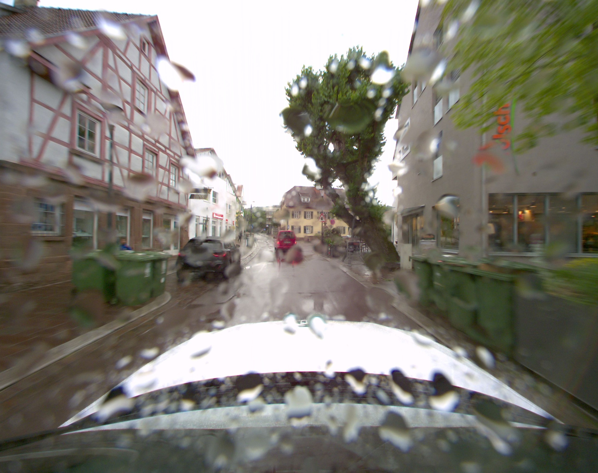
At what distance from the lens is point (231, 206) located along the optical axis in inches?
1628

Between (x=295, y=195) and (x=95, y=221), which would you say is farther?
(x=295, y=195)

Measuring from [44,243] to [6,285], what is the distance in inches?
48.4

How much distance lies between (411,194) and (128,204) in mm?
16007

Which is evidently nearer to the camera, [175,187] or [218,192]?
[175,187]

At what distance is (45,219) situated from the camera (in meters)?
6.20

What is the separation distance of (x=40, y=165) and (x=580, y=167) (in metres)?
17.6

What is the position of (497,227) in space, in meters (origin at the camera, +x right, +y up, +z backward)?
(11.79, 0.48, -13.58)

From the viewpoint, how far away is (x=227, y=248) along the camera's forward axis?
25.0 feet

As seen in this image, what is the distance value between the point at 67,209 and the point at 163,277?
427 cm

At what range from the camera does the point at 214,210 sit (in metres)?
28.6

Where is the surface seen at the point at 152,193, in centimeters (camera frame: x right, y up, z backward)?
(-710, 192, -1053)

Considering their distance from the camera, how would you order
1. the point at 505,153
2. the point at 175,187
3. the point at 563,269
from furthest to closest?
the point at 175,187
the point at 505,153
the point at 563,269

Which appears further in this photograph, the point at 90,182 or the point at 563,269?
the point at 90,182

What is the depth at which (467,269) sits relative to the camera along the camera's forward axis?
10.4 feet

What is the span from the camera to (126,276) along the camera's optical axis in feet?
15.6

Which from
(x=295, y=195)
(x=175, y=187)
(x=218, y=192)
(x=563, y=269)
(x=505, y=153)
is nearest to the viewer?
(x=563, y=269)

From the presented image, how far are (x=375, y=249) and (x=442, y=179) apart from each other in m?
4.86

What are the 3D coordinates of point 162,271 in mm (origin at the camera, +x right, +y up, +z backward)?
(-3529, -911, -5622)

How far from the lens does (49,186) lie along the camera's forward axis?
6.21 metres

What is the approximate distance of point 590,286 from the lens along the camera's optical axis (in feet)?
6.02

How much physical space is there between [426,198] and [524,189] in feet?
15.5

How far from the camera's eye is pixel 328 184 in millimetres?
12946
